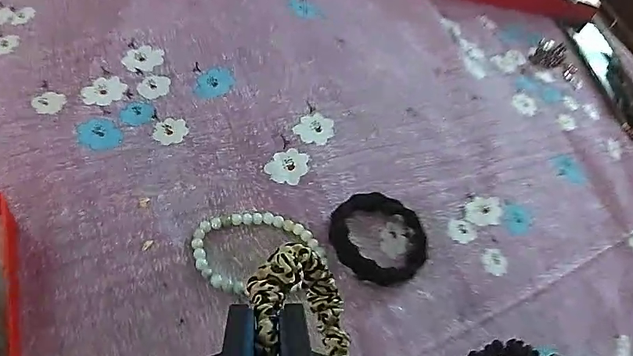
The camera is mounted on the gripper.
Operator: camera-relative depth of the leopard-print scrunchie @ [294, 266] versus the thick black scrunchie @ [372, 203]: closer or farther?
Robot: closer
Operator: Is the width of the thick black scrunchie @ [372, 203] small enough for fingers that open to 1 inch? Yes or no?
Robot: No
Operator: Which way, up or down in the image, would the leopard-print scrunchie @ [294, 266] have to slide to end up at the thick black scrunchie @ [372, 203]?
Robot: up
